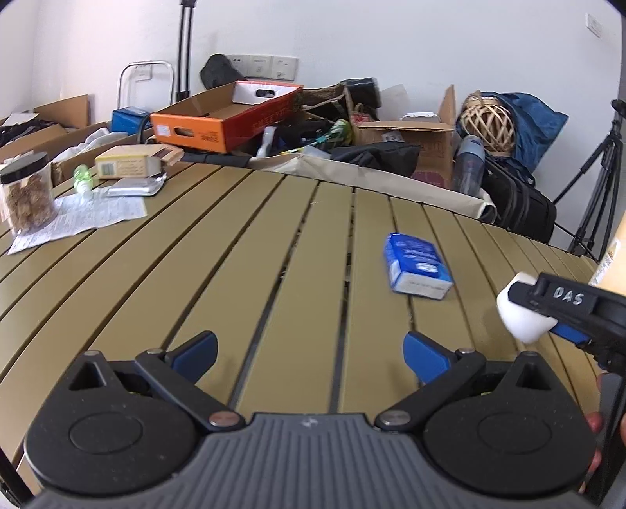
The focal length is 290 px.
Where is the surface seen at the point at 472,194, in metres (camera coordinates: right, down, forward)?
(0.345, -0.144, 0.549)

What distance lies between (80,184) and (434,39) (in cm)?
105.9

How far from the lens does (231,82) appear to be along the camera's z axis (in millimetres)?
793

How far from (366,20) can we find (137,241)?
968 mm

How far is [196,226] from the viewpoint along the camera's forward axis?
0.319 metres

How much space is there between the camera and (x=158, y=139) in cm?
57.5

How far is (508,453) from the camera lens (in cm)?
4.0

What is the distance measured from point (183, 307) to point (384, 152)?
43.1cm

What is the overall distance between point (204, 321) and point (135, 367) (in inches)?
5.10

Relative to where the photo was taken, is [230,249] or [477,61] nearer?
[230,249]

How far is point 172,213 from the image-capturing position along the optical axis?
1.105 ft

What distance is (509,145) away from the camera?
2.329ft

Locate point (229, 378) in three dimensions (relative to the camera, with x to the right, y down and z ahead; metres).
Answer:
(-0.053, 0.075, 0.172)

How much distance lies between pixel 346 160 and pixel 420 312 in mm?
351

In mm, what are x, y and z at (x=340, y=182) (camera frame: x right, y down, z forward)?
(51, -140, 506)

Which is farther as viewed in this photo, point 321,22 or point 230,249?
point 321,22

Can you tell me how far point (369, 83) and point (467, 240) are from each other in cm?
56.8

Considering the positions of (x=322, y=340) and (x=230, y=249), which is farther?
(x=230, y=249)

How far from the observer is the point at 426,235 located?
1.241 feet

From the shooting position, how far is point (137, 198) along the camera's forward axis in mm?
358

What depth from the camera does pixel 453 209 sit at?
50.3 centimetres

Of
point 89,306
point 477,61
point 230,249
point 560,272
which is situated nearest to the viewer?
point 89,306

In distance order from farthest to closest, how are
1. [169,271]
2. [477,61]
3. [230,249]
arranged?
1. [477,61]
2. [230,249]
3. [169,271]
